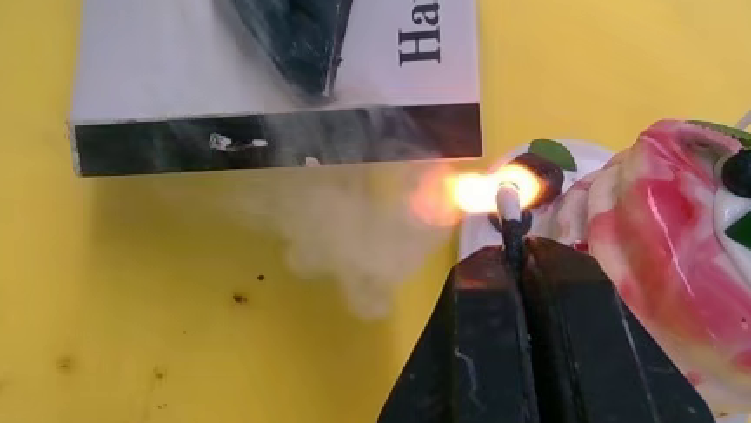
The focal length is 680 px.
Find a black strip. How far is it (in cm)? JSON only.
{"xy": [421, 133], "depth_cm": 13.3}
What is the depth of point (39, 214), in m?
0.162
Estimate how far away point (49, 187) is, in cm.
16.6
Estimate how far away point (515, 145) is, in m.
0.257
